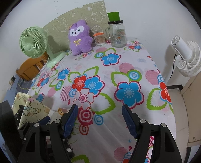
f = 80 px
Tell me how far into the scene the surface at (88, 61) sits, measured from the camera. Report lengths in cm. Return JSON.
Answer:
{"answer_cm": 33.2}
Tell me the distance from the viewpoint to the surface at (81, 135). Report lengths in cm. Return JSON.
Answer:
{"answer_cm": 15.7}
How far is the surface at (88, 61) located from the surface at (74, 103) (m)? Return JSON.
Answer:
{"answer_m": 0.199}
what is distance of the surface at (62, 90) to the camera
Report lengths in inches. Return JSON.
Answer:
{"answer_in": 10.3}
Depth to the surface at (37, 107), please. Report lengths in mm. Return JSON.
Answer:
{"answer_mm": 169}
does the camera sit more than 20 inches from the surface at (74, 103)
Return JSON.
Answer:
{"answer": false}
